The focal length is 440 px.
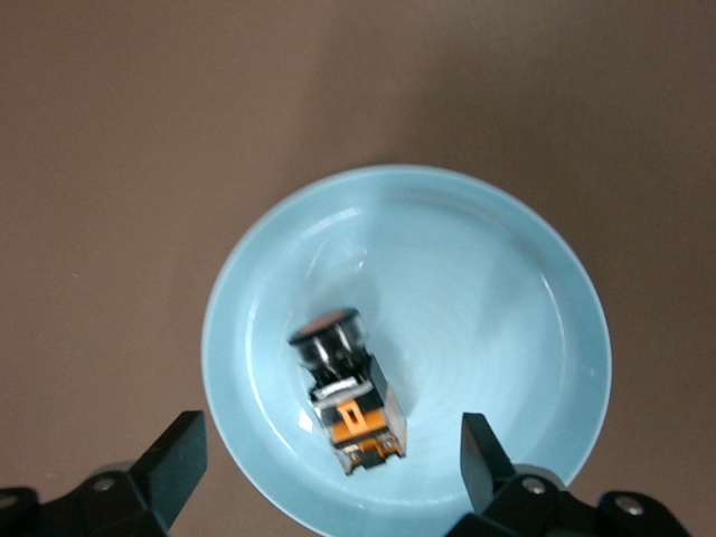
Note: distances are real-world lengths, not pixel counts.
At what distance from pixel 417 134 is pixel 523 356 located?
0.376 feet

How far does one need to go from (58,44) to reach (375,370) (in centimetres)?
22.2

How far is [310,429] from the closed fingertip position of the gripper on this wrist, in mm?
63

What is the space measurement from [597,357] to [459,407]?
0.067 m

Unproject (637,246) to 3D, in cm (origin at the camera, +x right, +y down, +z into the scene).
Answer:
(12.6, -1.2, 19.7)

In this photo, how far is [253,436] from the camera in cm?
21.9

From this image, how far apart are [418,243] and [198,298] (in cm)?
11.7

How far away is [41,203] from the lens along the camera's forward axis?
0.745 ft

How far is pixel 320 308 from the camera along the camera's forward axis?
0.696 ft

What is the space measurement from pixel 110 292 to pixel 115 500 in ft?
0.523

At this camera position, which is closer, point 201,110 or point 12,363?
point 201,110

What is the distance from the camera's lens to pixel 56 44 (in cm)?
21.3

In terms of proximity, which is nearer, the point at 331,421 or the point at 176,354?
the point at 331,421

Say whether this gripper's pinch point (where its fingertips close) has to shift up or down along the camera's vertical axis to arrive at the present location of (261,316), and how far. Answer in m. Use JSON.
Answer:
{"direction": "up", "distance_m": 0.041}

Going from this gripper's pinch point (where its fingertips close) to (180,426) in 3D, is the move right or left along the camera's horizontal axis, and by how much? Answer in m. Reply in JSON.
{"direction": "left", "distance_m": 0.047}

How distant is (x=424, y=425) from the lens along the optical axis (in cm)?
21.6

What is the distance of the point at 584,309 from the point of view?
0.614 feet

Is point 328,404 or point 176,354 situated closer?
point 328,404

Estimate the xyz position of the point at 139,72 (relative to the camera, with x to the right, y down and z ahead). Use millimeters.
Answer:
(-109, -98, 210)

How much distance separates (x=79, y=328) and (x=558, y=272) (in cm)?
24.7

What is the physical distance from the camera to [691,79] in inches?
7.24

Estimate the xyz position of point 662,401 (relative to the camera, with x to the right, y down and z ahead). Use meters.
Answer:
(0.145, 0.061, 0.206)

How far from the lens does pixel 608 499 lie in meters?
0.099

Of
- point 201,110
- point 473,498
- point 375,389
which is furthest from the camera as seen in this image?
point 201,110

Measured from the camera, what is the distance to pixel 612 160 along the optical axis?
19.2 cm

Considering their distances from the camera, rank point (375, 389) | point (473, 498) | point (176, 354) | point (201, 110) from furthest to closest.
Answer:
point (176, 354) > point (201, 110) > point (375, 389) > point (473, 498)

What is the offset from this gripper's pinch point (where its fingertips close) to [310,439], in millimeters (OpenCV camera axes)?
(-16, 23, 58)
